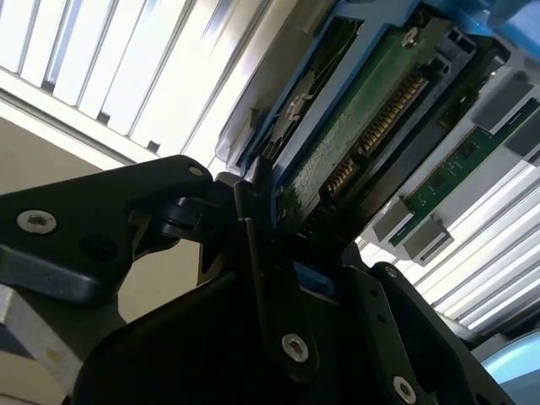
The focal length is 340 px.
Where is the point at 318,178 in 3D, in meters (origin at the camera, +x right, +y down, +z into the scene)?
(0.017, -0.007, 0.112)

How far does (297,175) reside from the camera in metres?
0.13

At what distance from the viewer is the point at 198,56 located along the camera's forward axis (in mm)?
230

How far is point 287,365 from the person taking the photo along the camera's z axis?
6.2cm

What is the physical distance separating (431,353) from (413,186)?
196 millimetres

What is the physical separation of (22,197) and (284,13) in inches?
7.76

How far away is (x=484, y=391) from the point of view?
0.08 m

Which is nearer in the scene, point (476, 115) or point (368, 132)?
point (368, 132)

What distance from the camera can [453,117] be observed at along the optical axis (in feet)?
0.30

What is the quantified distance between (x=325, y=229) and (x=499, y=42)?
0.07m

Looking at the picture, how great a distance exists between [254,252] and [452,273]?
307 millimetres

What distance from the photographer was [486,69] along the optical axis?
84 mm

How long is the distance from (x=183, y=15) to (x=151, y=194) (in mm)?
175

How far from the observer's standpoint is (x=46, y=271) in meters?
0.06

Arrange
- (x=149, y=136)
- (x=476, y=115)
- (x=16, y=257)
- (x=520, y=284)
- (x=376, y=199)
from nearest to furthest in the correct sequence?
(x=16, y=257) → (x=376, y=199) → (x=476, y=115) → (x=149, y=136) → (x=520, y=284)

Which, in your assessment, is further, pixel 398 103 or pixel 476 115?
pixel 476 115

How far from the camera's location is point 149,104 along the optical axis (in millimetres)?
250

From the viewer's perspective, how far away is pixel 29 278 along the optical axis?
0.06 meters

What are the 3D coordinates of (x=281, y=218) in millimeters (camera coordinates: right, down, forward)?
(5, 6, 122)

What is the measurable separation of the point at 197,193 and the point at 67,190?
40 millimetres

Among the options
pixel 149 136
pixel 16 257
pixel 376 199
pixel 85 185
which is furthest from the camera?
pixel 149 136

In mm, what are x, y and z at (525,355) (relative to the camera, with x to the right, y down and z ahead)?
(253, 153, 326)

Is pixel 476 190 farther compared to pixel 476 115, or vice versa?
pixel 476 190
